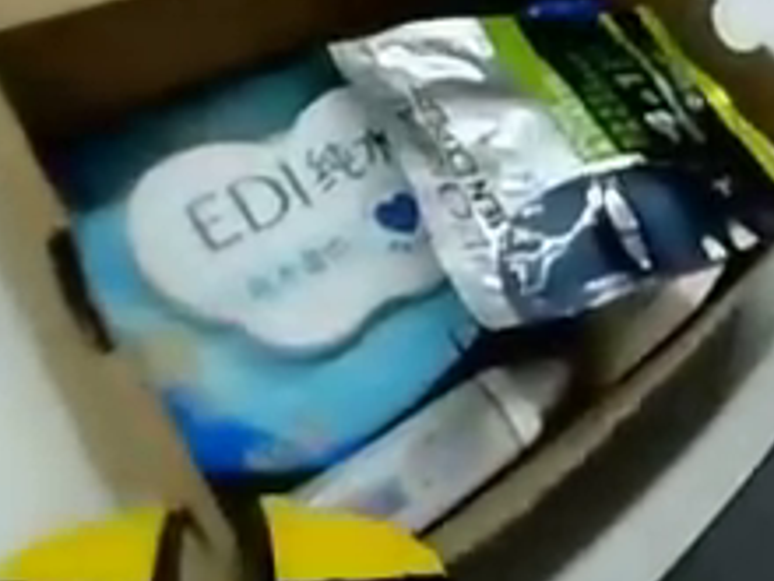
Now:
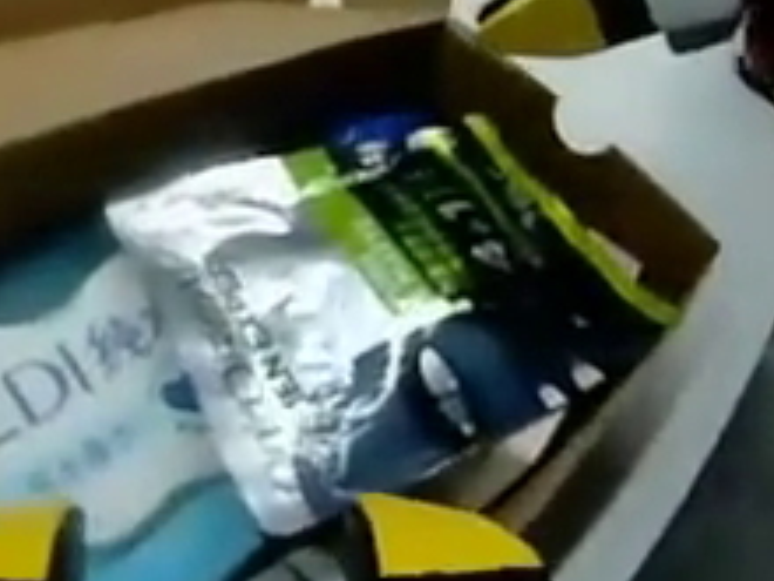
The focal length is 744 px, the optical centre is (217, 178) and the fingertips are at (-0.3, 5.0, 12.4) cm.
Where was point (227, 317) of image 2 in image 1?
[437, 145]
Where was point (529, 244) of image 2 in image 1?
[692, 121]
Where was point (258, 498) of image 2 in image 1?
[472, 297]
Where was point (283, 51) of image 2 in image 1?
out of view
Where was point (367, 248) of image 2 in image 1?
[557, 101]
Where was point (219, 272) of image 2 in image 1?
[429, 108]
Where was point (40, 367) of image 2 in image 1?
[263, 182]
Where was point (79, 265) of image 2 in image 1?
[301, 93]
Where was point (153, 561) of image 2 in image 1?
[355, 371]
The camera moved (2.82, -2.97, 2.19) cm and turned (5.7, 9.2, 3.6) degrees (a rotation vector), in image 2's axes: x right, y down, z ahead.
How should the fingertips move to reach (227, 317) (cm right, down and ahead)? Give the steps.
Match in image 1: (437, 145)
Lens distortion: small
Without the rotation = (437, 145) rotated by (-5.7, -9.2, -3.6) degrees = (312, 209)
Disparity in y = 209 - 317 = -108 px
Pixels from centre = 209 - 178 = 31 px
Depth = (focal length · move down - pixels from centre · move ahead) / disparity = (744 · (-2.97) - 31 · 2.19) / (-108) = (-2209.68 - 67.89) / (-108) = -2277.57 / (-108) = 21.1 cm
Right of the camera = (x - centre x) · depth / focal length = (227 - 217) · 21.1 / 744 = 0.3 cm
Down from the camera = (y - centre y) · depth / focal length = (317 - 178) · 21.1 / 744 = 3.9 cm
From the fingertips = (right, down, depth) - fingertips = (0.3, 3.9, 21.1) - (-0.3, 5.0, 12.4) = (0.6, -1.1, 8.7) cm
Is that point where the fingertips would close? no
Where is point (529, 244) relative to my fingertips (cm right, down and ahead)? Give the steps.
Match in image 1: (692, 121)
Lens distortion: too large to triangulate
Depth ≈ 23.9 cm
Right of the camera ≈ 10.7 cm
Down from the camera ≈ 2.3 cm
From the fingertips = (right, down, depth) - fingertips = (10.7, 2.3, 23.9) - (-0.3, 5.0, 12.4) = (11.0, -2.7, 11.5) cm
Is that point where the fingertips would close? no
